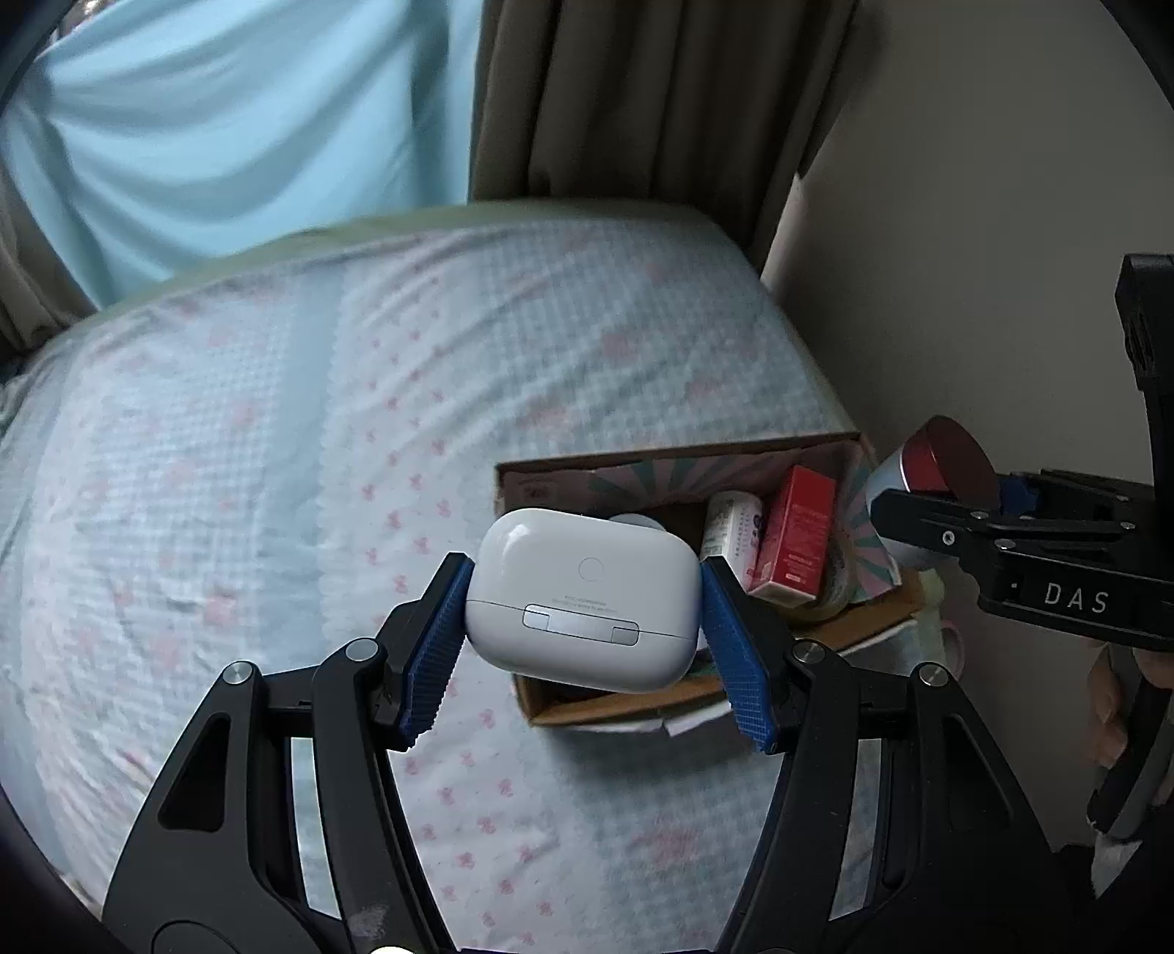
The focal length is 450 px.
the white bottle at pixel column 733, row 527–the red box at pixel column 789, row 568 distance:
6.4 cm
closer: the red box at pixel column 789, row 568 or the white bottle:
the red box
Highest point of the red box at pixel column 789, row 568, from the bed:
8.5 cm
